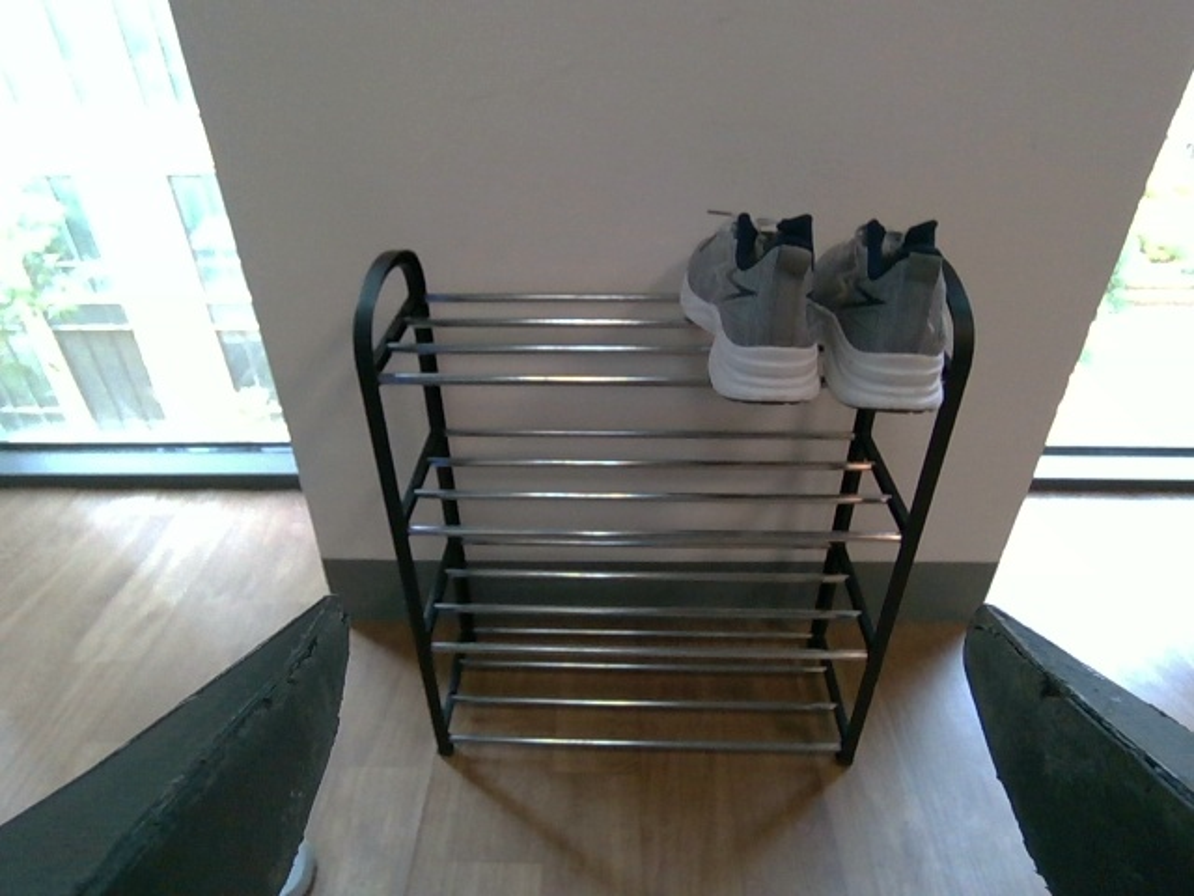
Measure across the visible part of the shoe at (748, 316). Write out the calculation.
Actual span ≈ 14.0 cm
Endpoints: (744, 215), (753, 399)
Span in the image = √((753 − 744)² + (399 − 215)²) = 184 px
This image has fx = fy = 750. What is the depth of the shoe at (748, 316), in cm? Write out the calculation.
Distance from the camera = focal length × actual span ÷ span in the image = 750 × 14.0 ÷ 184 = 57.1 cm
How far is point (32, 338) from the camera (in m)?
1.291
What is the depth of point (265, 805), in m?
0.079
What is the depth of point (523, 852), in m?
0.809
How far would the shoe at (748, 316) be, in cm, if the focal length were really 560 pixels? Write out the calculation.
Distance from the camera = focal length × actual span ÷ span in the image = 560 × 14.0 ÷ 184 = 42.6 cm
